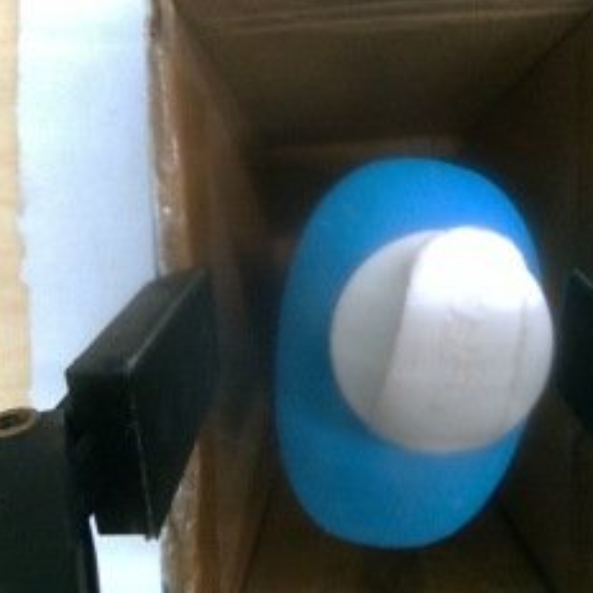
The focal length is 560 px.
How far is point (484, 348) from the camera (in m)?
0.070
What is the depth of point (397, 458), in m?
0.102
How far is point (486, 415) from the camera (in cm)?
7.7
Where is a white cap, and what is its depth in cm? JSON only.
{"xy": [443, 338], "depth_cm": 7.3}
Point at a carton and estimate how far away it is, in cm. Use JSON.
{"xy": [499, 75], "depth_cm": 16.3}
